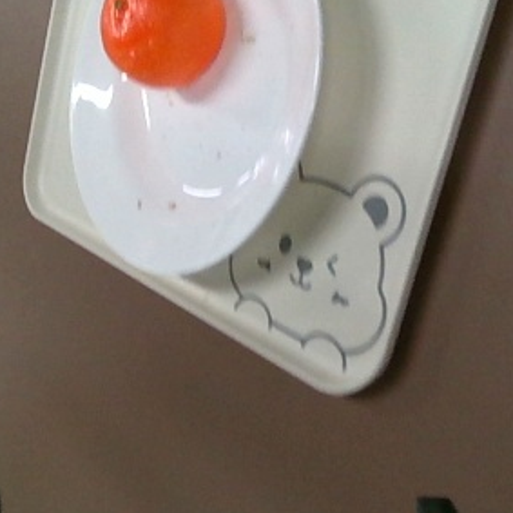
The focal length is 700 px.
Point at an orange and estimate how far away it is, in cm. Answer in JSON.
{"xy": [164, 19], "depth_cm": 38.9}
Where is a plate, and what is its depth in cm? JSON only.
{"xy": [218, 162], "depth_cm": 43.1}
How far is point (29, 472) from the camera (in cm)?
59.1
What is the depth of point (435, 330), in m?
0.328
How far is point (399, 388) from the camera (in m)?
0.342
